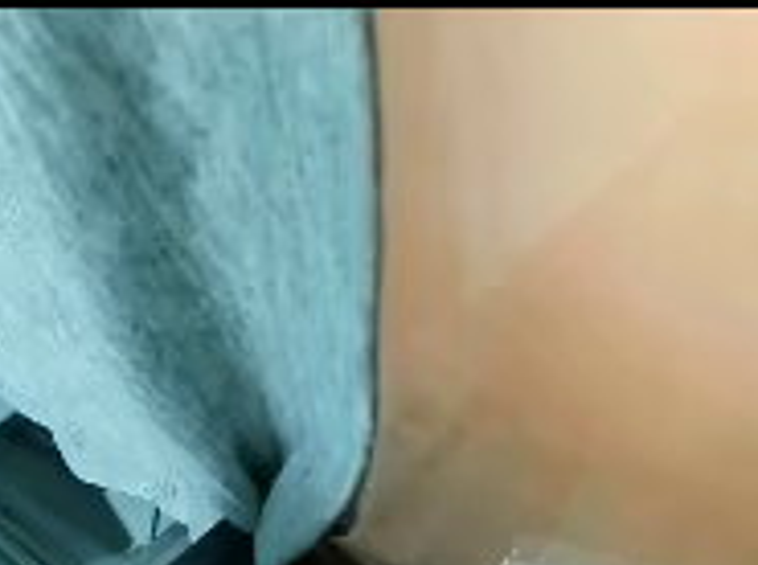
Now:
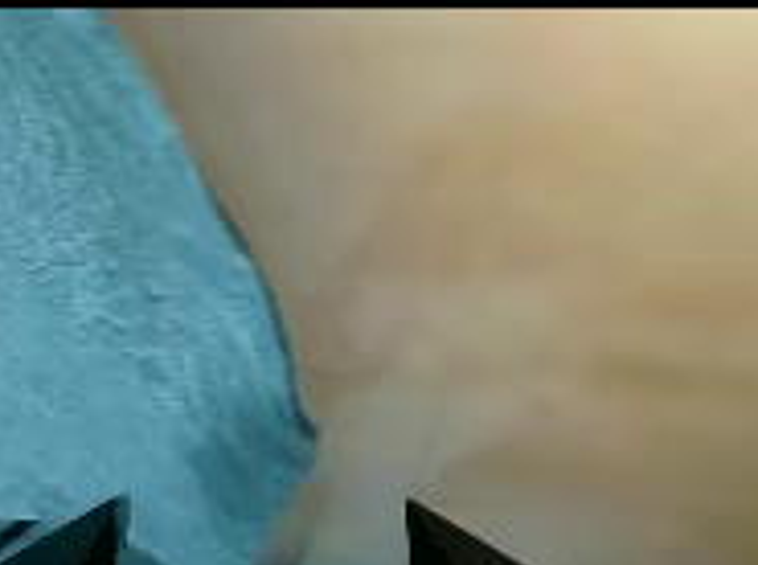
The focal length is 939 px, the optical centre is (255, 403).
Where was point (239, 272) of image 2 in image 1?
moved
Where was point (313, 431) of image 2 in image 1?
moved
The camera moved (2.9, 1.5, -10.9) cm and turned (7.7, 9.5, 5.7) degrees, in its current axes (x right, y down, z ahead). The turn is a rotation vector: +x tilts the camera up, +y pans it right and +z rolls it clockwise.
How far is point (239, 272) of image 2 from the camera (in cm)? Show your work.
In image 1: it moved, so can't triangulate
Depth ~ 21.1 cm
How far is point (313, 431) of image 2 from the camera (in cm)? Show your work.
In image 1: it moved, so can't triangulate
Depth ~ 24.1 cm
